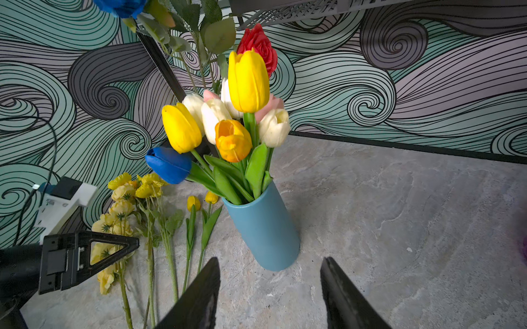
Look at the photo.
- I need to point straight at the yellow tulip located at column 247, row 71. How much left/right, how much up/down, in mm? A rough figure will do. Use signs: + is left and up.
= 16, 83
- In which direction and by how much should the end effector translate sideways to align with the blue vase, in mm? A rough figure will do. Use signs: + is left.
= 10
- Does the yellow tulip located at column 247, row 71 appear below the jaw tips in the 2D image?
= no
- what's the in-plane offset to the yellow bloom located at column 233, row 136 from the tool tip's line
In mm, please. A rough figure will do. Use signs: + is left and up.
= 30, 38
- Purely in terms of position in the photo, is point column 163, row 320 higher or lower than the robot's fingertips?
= lower
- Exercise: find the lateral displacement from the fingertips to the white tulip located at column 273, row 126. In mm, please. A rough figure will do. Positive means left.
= -4
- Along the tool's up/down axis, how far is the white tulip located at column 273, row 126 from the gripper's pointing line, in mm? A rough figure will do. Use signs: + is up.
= 39
